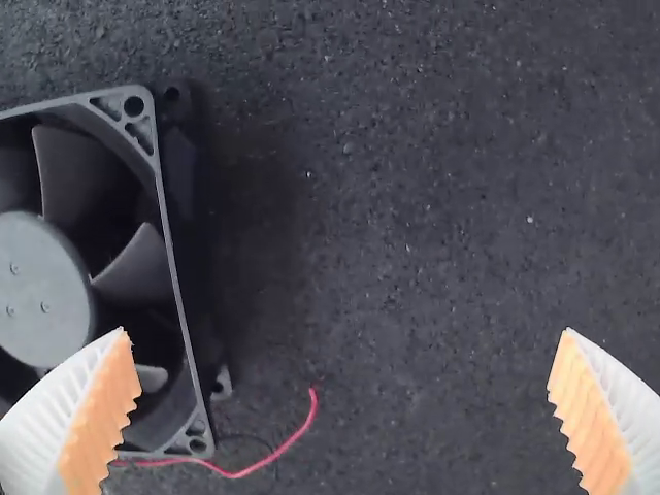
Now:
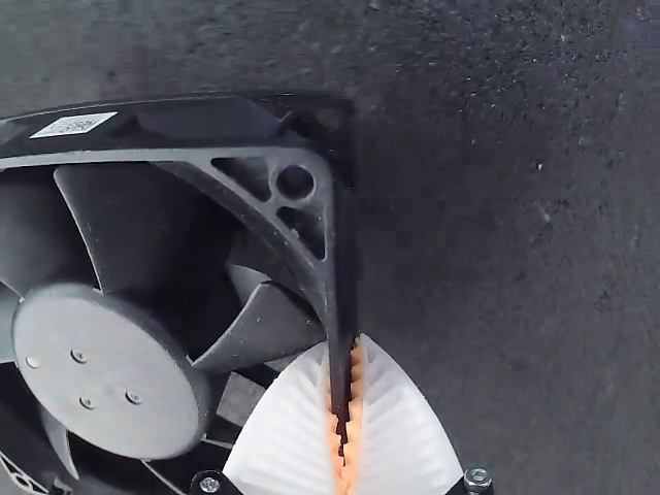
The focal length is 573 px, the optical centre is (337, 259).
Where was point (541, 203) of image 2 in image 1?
[313, 207]
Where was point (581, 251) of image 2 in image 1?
[356, 250]
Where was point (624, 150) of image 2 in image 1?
[388, 152]
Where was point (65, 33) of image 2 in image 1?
out of view
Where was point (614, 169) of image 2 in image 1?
[380, 171]
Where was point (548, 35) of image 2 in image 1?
[312, 57]
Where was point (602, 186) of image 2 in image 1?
[370, 187]
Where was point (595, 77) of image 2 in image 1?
[356, 90]
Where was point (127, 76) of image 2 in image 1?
out of view
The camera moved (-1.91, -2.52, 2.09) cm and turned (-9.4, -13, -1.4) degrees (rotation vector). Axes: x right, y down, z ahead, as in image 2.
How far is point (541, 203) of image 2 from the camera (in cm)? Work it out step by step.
Same point in image 1: (313, 207)
Lens distortion: too large to triangulate
Depth ~ 12.5 cm
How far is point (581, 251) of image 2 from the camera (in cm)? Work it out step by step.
Same point in image 1: (356, 250)
Lens distortion: too large to triangulate
Depth ~ 12.9 cm
